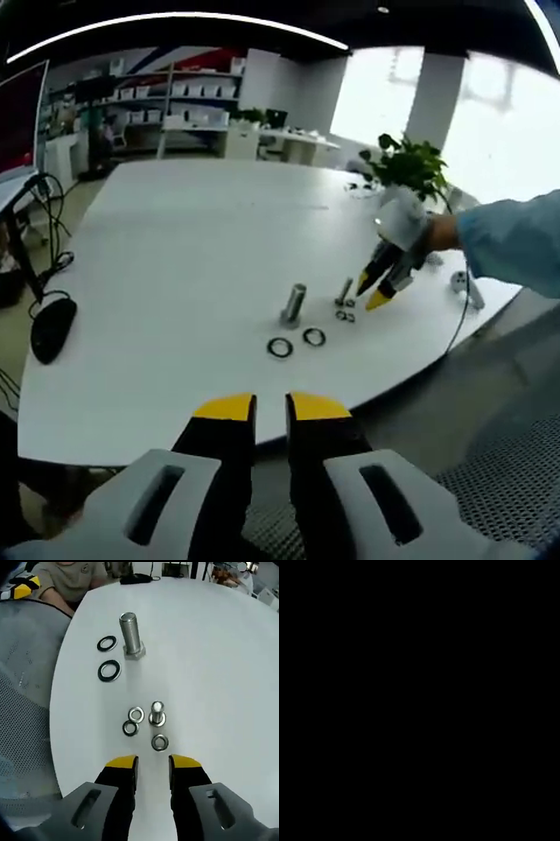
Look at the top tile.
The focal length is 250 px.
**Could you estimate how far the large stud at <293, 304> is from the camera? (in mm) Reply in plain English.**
The large stud at <293, 304> lies at roughly 355 mm from the camera.

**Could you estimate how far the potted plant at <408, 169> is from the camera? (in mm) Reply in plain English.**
The potted plant at <408, 169> lies at roughly 874 mm from the camera.

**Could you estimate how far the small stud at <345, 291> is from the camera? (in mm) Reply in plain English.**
The small stud at <345, 291> lies at roughly 407 mm from the camera.

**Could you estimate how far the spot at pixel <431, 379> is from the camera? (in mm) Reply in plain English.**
The spot at pixel <431, 379> lies at roughly 334 mm from the camera.

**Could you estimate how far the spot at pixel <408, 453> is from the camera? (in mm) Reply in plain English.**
The spot at pixel <408, 453> lies at roughly 232 mm from the camera.

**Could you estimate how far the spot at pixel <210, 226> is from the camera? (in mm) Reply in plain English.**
The spot at pixel <210, 226> lies at roughly 557 mm from the camera.

